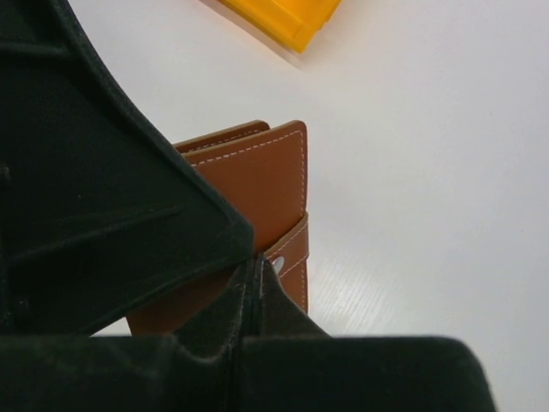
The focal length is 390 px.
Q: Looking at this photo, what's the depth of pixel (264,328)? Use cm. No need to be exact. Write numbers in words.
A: Eight centimetres
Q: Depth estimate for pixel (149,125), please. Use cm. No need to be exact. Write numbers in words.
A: Ten centimetres
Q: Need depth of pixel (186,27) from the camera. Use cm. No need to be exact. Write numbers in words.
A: Forty-two centimetres
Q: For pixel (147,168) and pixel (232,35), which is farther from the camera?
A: Pixel (232,35)
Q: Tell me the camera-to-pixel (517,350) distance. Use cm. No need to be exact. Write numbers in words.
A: Forty-four centimetres
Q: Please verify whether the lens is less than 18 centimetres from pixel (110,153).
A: Yes
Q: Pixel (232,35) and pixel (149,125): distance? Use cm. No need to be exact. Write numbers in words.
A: Thirty-seven centimetres
